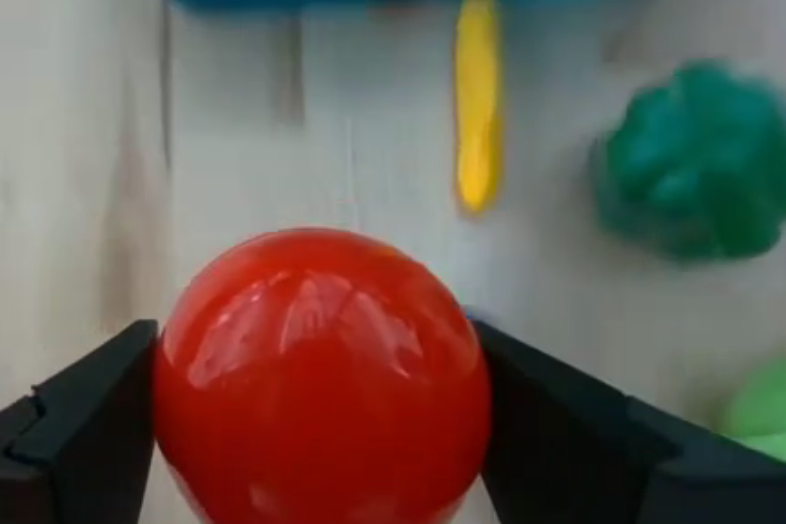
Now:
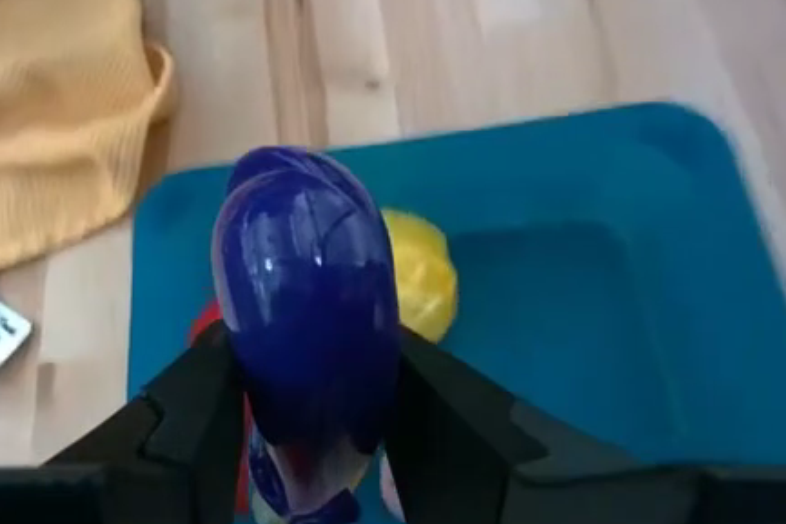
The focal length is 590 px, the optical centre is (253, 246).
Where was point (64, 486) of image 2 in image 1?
on the gripper
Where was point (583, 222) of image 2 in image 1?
out of view
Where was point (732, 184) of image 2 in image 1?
out of view
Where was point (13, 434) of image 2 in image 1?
out of view
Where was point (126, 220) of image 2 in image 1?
out of view
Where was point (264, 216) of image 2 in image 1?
moved
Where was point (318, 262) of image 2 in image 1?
moved
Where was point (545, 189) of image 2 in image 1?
out of view
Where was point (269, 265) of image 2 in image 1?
moved
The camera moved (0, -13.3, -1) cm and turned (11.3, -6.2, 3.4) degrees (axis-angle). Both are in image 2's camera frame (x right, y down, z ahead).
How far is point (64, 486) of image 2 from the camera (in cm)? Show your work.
In image 1: it moves with the camera, so can't triangulate
Depth ≈ 3.5 cm
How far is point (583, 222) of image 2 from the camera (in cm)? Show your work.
In image 1: out of view, so can't triangulate
Depth ≈ 24.0 cm
